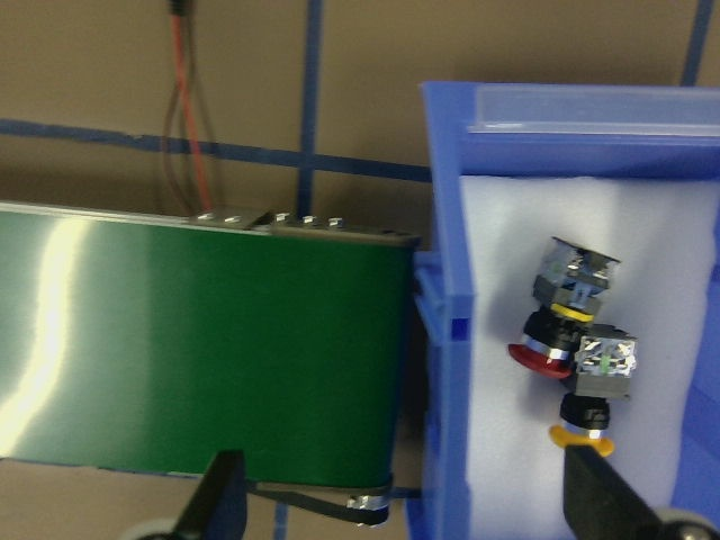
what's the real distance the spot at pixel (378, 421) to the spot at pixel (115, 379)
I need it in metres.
About 0.149 metres.
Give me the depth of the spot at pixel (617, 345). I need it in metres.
0.315 metres from the camera.
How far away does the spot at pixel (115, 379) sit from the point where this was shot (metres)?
The camera is 0.291 metres from the spot at pixel (115, 379).
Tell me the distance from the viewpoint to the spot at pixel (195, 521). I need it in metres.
Approximately 0.110 metres.
